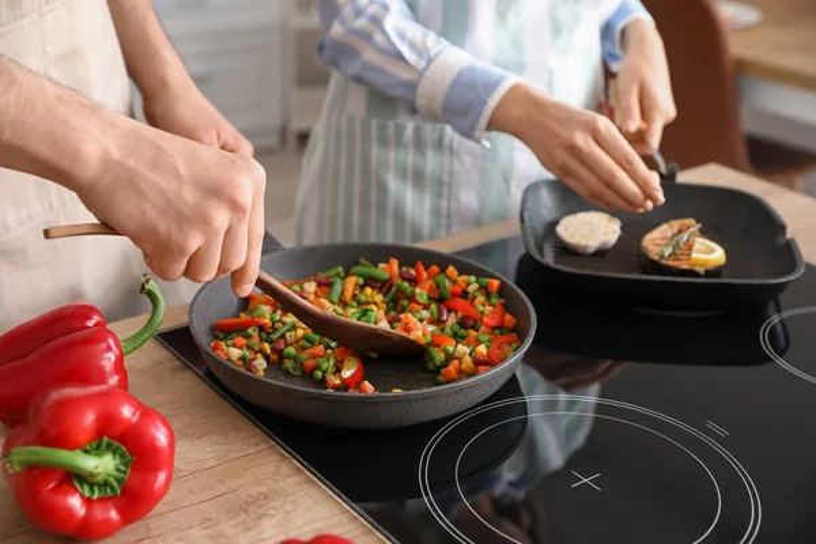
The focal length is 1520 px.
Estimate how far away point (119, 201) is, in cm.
109.3
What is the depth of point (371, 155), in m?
1.69
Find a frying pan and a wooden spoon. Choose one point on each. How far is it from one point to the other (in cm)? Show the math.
Frying pan: at (377, 369), depth ≈ 125.9 cm
Wooden spoon: at (295, 308), depth ≈ 123.7 cm
Difference in the image plane ≈ 8.4 cm
Depth difference = 125.9 - 123.7 = 2.2 cm
Distance = sqrt(difference in the image plane^2 + depth difference^2) = sqrt(8.4^2 + 2.2^2) = 8.7 cm
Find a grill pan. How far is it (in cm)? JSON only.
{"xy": [668, 293], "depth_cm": 137.1}
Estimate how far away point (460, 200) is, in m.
1.71
